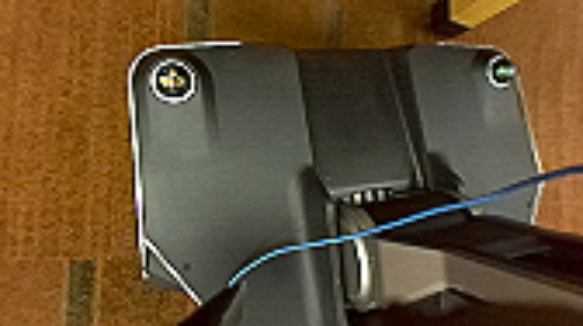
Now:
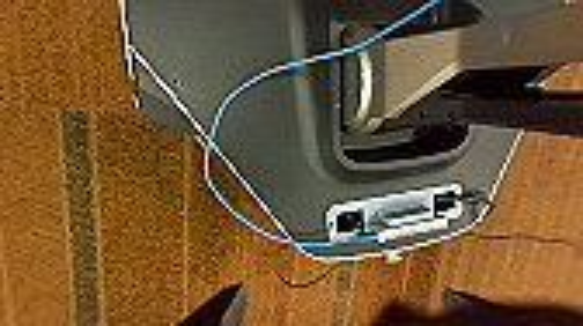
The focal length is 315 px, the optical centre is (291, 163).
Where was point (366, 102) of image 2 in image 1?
[365, 287]
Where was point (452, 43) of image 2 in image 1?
[439, 263]
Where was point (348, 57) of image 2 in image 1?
[346, 243]
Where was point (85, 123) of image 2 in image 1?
[91, 271]
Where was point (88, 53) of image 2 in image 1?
[102, 205]
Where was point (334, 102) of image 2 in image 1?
[336, 279]
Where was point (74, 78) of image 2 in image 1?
[86, 228]
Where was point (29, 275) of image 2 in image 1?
out of view
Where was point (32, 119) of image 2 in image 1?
[40, 272]
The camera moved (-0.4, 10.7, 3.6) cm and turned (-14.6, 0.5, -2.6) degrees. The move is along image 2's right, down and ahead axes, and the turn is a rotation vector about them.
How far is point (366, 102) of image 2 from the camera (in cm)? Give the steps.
Match in image 1: (365, 287)
Lens distortion: small
With the camera's turn undone = (365, 287) rotated by (14.6, -0.5, 2.6) degrees = (354, 204)
Shift in y = 204 - 102 = 102 px
Pixels from centre = 204 - 163 = 41 px
Depth = (focal length * move down - pixels from centre * move ahead) / shift = (315 * 10.7 - 41 * 3.6) / 102 = (3370.5 - 147.6) / 102 = 3222.9 / 102 = 31.6 cm
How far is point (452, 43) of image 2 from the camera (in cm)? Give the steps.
Match in image 1: (439, 263)
Lens distortion: small
With the camera's turn undone = (439, 263) rotated by (14.6, -0.5, 2.6) degrees = (426, 185)
Shift in y = 185 - 43 = 142 px
Pixels from centre = 185 - 163 = 22 px
Depth = (focal length * move down - pixels from centre * move ahead) / shift = (315 * 10.7 - 22 * 3.6) / 142 = (3370.5 - 79.2) / 142 = 3291.3 / 142 = 23.2 cm
